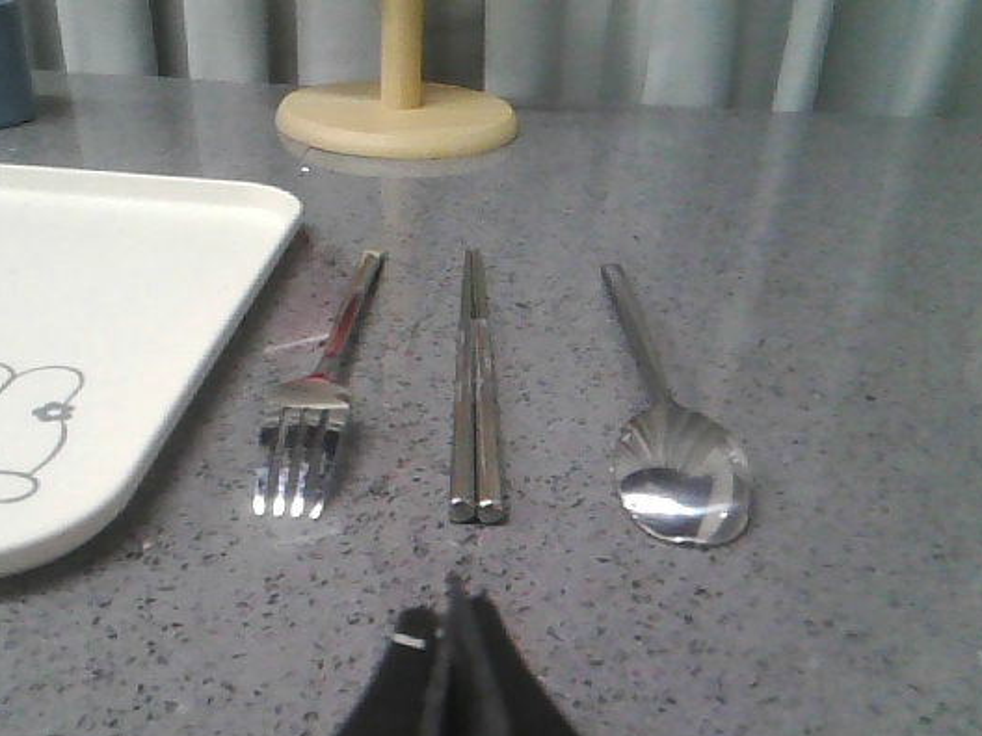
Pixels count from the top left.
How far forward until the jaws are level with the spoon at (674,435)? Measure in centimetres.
14.8 centimetres
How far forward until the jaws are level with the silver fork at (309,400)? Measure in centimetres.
14.8 centimetres
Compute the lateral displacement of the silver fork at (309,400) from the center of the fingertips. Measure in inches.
left 1.6 inches
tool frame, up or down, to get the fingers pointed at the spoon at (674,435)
down
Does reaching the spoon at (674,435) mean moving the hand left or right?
right
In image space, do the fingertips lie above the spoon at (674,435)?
no
